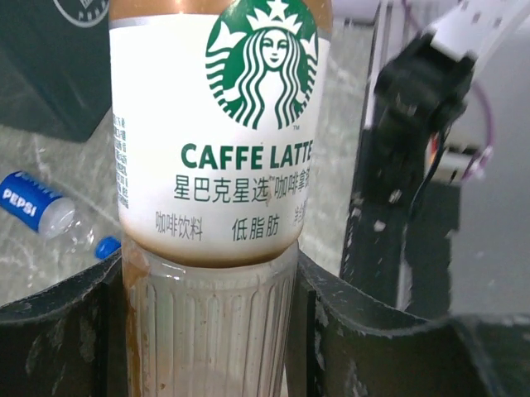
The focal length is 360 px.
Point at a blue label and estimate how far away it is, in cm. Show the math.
Position in the image: (25, 196)
Edges: (13, 215), (38, 180)
Size in pixels = √((38 − 13)² + (215 − 180)²) = 43 px
Actual size ≈ 5.2 cm
Depth = focal length × actual size ÷ size in pixels = 360 × 5.2 ÷ 43 = 43.5 cm
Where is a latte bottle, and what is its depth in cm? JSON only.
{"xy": [219, 59], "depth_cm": 5.8}
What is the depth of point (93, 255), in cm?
44.8
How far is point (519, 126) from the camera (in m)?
0.471
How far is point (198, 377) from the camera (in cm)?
8.3
